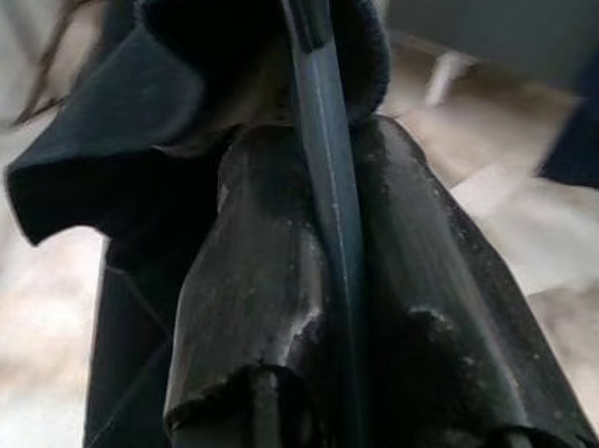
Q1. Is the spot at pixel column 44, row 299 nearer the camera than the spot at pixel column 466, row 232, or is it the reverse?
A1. The spot at pixel column 466, row 232

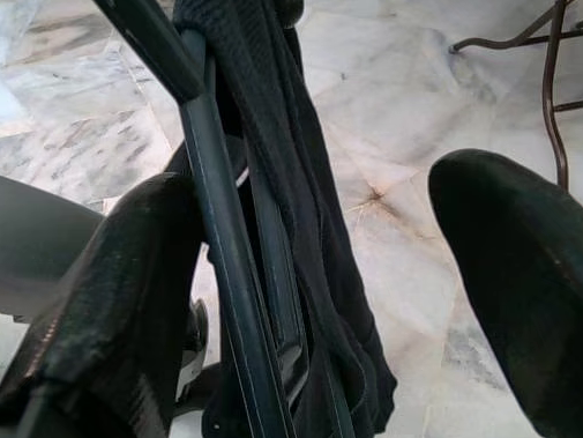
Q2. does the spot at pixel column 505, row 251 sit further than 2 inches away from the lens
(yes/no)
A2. Yes

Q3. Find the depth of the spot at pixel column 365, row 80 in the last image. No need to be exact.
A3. 42 inches

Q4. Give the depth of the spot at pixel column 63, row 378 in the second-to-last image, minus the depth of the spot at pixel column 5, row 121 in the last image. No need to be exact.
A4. -9 inches

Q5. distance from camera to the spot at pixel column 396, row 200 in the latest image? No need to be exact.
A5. 35 inches

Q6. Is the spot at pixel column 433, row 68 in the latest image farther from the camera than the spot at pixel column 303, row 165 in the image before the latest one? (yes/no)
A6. Yes

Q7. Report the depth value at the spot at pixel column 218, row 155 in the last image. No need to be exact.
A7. 3 inches

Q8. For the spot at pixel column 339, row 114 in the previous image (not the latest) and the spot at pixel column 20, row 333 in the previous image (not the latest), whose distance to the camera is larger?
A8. The spot at pixel column 20, row 333 in the previous image (not the latest)

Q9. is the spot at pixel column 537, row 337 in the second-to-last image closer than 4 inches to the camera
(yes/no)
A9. Yes

